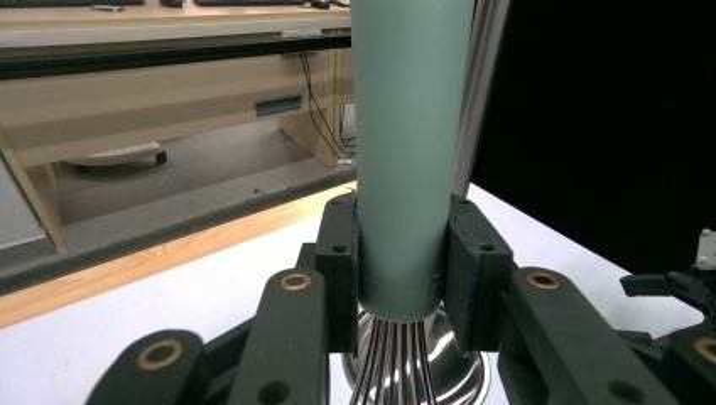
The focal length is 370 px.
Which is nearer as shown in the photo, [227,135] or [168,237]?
[168,237]

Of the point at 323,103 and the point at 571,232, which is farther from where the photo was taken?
the point at 323,103

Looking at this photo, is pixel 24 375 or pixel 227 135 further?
pixel 227 135

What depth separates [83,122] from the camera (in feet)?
4.00

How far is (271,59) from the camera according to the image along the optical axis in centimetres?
147.9

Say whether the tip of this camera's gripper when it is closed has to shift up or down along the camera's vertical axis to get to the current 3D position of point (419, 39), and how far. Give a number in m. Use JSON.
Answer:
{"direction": "up", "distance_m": 0.038}

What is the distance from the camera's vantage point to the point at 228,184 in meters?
1.75

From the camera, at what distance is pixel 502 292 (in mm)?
76

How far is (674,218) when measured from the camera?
40.33 inches

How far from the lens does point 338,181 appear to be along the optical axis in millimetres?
1833

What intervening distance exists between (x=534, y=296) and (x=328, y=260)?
0.04m

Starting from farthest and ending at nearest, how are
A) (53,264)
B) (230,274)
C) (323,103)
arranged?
(323,103) > (53,264) > (230,274)

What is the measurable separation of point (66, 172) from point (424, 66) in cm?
220.3

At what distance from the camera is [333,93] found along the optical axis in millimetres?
1716

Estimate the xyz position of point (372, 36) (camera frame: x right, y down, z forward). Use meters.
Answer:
(0.003, -0.033, 0.071)

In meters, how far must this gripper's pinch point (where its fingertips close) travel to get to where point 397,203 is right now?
0.03

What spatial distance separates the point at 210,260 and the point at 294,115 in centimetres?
166.7

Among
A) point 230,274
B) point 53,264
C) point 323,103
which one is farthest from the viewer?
point 323,103

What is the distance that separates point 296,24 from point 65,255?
1.20 meters

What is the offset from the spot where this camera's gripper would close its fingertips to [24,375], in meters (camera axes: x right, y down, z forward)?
(-0.313, 0.150, 0.218)

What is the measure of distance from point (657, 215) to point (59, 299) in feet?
4.48

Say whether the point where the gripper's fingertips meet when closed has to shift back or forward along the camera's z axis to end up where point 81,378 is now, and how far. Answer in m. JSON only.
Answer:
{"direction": "forward", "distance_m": 0.218}

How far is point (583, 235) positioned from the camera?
1251 mm

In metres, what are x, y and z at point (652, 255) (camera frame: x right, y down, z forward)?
(0.901, 0.162, 1.113)

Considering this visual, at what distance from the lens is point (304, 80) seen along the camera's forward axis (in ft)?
5.30

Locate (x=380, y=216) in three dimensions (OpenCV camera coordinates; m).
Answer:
(0.005, 0.003, 0.086)

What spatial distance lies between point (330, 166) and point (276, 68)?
0.60 meters
